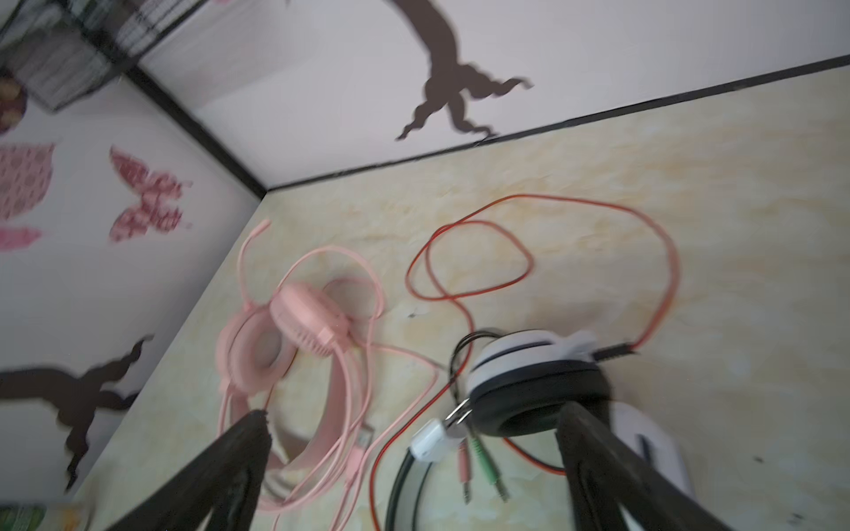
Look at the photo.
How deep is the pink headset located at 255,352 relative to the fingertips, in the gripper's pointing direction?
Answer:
0.228 metres forward.
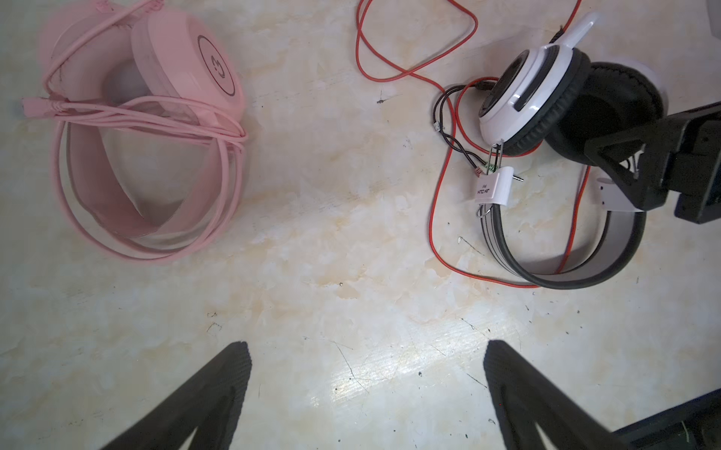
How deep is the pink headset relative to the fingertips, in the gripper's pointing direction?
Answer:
0.171 metres forward.
